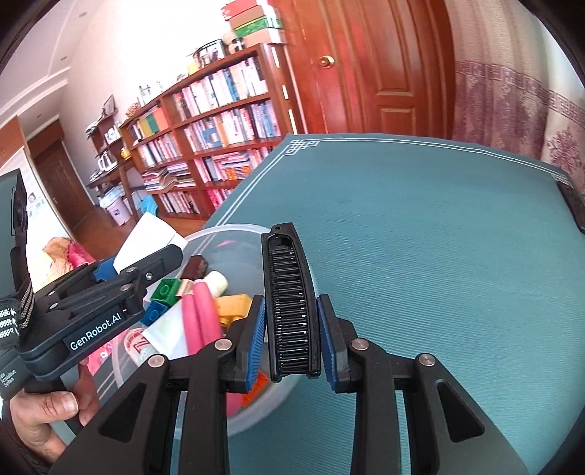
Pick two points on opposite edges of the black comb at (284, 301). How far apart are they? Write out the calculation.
Real size ≈ 2.6 cm
Edge pixels: (265, 303), (315, 300)
Size in pixels = √((315 − 265)² + (303 − 300)²) = 50 px
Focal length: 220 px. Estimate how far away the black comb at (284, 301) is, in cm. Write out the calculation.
Distance from the camera = focal length × real size ÷ size in pixels = 220 × 2.6 ÷ 50 = 11.4 cm
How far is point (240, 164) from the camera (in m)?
1.319
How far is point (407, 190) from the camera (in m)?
0.271
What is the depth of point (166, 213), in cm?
206.7
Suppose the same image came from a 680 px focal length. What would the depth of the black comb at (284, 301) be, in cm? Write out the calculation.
Distance from the camera = focal length × real size ÷ size in pixels = 680 × 2.6 ÷ 50 = 35.4 cm
